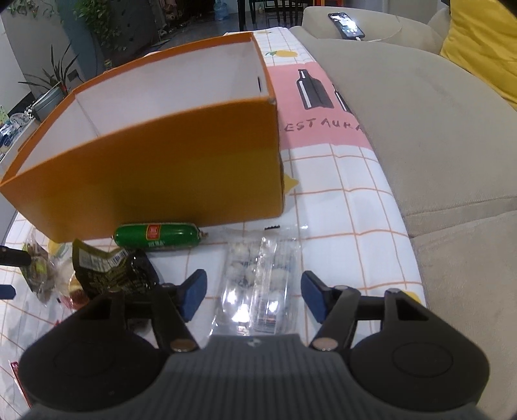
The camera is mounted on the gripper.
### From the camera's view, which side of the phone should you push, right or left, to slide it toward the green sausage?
right

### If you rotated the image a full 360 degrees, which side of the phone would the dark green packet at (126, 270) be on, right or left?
left

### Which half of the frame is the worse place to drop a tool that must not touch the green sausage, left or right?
left

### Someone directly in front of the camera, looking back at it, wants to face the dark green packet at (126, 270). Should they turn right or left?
right

